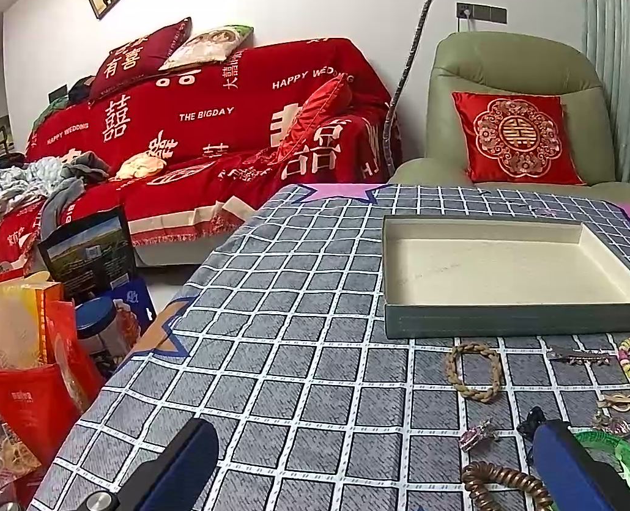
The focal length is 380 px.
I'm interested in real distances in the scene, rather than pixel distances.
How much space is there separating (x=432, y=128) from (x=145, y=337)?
51.57 inches

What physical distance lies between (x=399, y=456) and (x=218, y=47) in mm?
1960

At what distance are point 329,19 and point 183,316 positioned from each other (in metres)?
1.864

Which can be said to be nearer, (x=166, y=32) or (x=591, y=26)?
(x=591, y=26)

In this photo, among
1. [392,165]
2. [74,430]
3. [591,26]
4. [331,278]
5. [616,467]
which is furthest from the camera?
[591,26]

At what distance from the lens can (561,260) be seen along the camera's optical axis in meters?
0.404

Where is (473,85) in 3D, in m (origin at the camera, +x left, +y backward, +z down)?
(-0.574, -1.261, -0.678)

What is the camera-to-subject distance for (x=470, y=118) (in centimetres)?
117.6

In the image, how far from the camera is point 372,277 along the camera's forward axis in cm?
41.3

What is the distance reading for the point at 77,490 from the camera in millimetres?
195

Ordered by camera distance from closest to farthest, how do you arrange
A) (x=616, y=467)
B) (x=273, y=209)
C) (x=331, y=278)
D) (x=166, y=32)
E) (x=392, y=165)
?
(x=616, y=467)
(x=331, y=278)
(x=273, y=209)
(x=392, y=165)
(x=166, y=32)

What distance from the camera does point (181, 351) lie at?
0.331m

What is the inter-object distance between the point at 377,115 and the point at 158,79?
1.215 m

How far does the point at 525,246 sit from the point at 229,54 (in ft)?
5.770

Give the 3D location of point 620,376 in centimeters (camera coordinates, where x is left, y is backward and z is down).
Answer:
(-25.5, -22.8, 9.4)

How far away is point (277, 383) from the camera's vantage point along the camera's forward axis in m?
0.284

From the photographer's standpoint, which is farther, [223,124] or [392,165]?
[223,124]

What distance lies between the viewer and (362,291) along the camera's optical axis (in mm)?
389

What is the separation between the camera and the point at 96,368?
0.482 m

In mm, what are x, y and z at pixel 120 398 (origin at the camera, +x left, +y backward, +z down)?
(170, -274, 112)

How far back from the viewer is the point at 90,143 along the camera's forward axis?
6.519 feet

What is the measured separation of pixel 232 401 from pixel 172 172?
151.1cm

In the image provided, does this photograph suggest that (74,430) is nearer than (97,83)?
Yes
